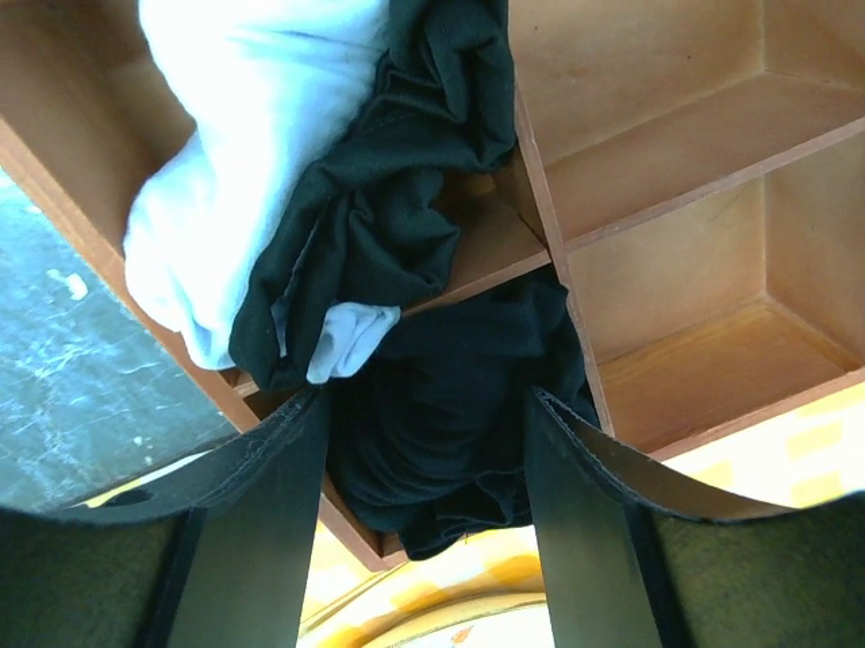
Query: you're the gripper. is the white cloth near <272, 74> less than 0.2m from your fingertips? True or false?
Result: True.
